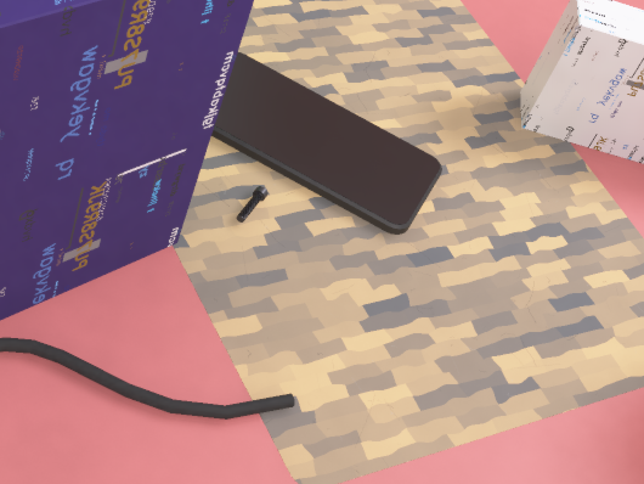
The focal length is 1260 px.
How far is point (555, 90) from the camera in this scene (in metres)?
0.817

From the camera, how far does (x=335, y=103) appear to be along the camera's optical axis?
0.790m

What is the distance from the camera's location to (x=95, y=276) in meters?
0.651

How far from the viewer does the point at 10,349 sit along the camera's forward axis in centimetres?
60.6

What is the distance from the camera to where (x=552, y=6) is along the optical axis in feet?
3.126

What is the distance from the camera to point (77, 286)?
2.119ft

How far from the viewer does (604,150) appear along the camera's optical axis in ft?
2.786

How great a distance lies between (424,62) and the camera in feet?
2.820

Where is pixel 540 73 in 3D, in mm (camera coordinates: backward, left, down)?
(-833, -144, -111)

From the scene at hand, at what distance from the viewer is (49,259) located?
609 mm
